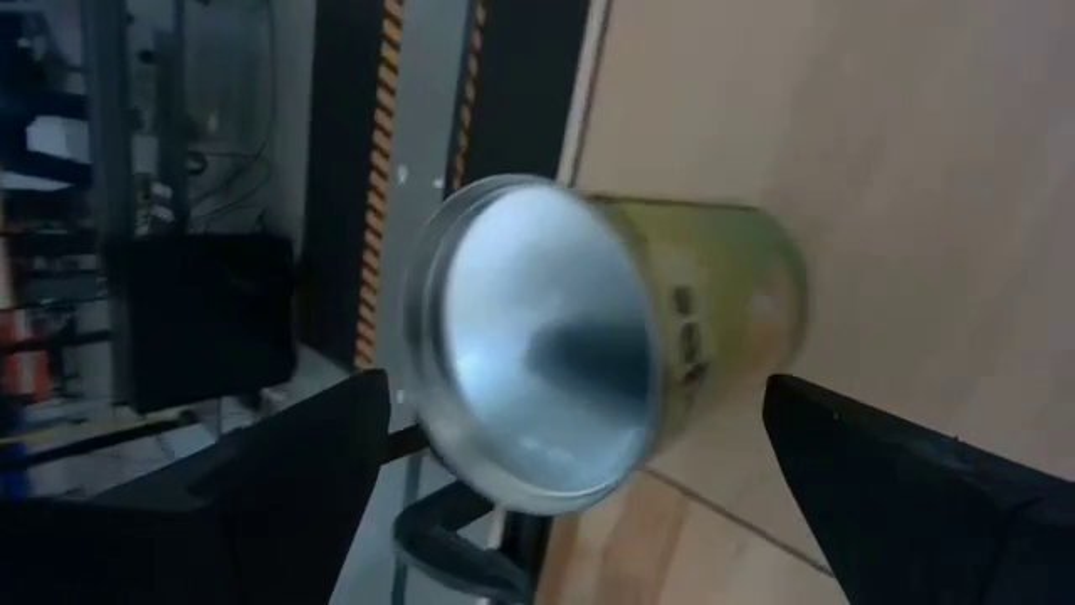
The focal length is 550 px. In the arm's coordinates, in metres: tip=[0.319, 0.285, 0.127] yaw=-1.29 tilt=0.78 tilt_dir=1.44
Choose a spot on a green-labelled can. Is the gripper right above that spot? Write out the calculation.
Green-labelled can: pixel (588, 336)
Going straight down, the gripper lands at: (591, 403)
Offset right in the image ~ 0.010 m
Offset up in the image ~ 0.015 m
Image right, in the arm's axes = (cos(yaw), sin(yaw)) = (cos(-1.29), sin(-1.29)) = (0.277, -0.961)
Image up, in the arm's axes = (-sin(yaw), cos(yaw)) = (0.961, 0.277)
Move = offset right * image right + offset up * image up = 0.010 * (0.277, -0.961) + 0.015 * (0.961, 0.277) = (0.017, -0.005) m
Goal = tip + move = (0.319, 0.285) + (0.017, -0.005) = (0.336, 0.280) m
Distance to move = sqrt(0.017**2 + (-0.005)**2) = 0.018 m
Lined up (within 0.02 m)? 0.018 < 0.02, so yes
